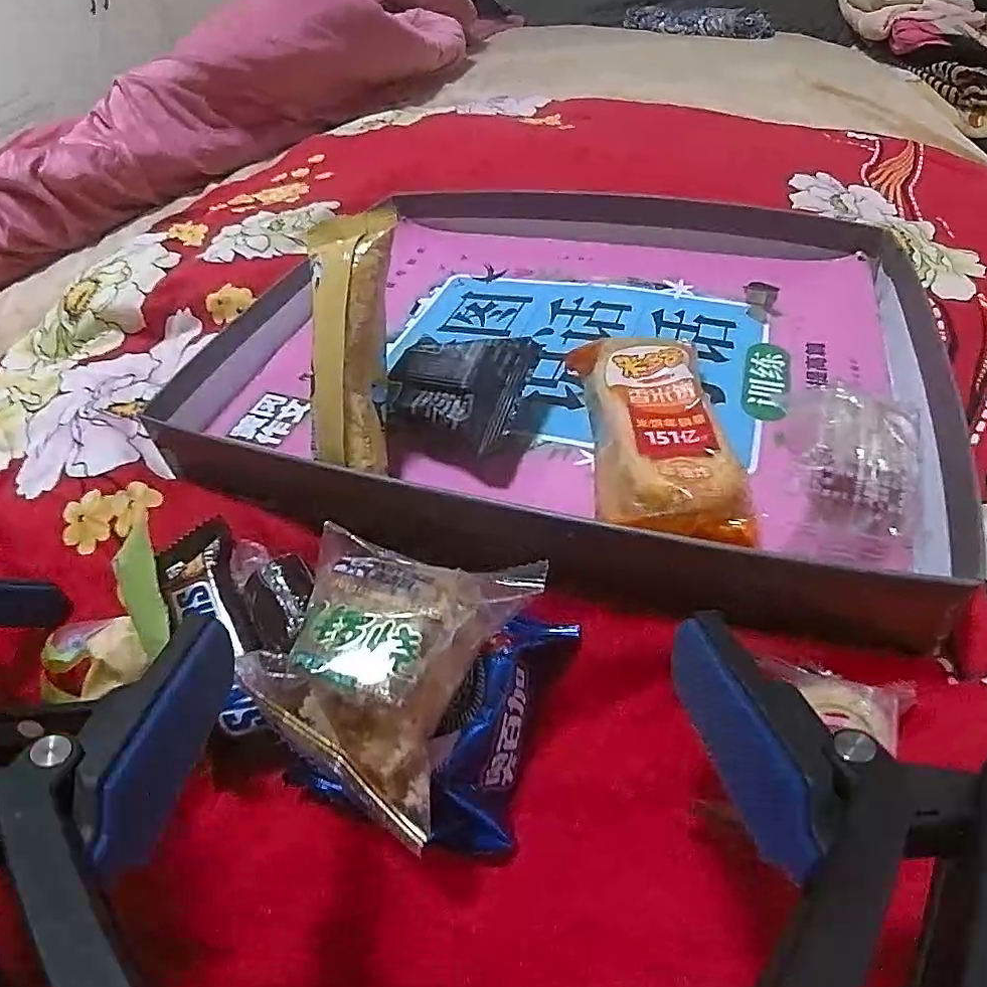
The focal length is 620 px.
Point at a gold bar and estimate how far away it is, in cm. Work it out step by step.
Position in the image: (349, 351)
Edge pixels: (312, 337), (385, 339)
Size in the image = sqrt((385 - 312)^2 + (339 - 337)^2) = 73 px
True size: about 2.6 cm
Distance = focal length * true size / size in the image = 620 * 2.6 / 73 = 22.1 cm
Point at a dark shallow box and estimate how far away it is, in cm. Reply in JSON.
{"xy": [565, 542], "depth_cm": 16.4}
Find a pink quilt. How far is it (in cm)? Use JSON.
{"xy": [223, 110], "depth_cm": 68.1}
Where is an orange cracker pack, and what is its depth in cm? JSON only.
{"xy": [666, 442], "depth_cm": 18.0}
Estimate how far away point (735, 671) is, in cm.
8.7
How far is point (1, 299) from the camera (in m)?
0.57
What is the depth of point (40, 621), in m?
0.19
